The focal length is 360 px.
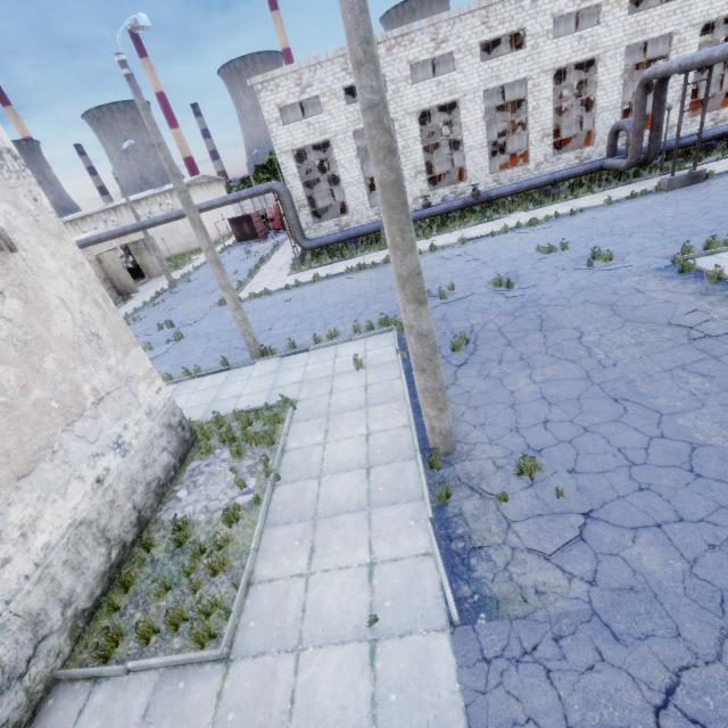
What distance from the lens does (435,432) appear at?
676 centimetres

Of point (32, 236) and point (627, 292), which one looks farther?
point (627, 292)

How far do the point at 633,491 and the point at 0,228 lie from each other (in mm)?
10861

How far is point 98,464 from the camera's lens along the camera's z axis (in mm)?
6715

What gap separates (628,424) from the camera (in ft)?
21.5

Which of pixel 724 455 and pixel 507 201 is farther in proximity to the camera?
pixel 507 201

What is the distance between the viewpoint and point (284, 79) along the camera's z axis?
2381 cm

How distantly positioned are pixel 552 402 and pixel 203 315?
18.3 m

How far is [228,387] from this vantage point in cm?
1198

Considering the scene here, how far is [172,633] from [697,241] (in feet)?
57.8

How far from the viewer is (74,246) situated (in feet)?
24.0

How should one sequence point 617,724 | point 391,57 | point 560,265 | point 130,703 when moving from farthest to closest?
point 391,57
point 560,265
point 130,703
point 617,724

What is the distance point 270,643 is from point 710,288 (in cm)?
1284

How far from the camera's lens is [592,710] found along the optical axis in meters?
3.66

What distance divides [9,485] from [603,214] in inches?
886

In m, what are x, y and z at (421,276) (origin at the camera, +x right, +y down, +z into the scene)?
(0.85, -1.29, 5.41)

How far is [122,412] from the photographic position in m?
7.53

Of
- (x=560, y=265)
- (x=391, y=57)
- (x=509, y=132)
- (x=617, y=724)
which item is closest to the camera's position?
(x=617, y=724)

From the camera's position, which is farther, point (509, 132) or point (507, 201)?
point (509, 132)

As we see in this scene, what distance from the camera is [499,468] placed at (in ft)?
21.2

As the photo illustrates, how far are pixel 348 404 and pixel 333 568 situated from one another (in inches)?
168

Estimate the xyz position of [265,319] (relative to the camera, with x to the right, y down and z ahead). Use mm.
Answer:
(-4621, -2110, 17094)

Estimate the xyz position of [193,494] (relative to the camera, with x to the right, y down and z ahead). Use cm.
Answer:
(-369, 282, 789)
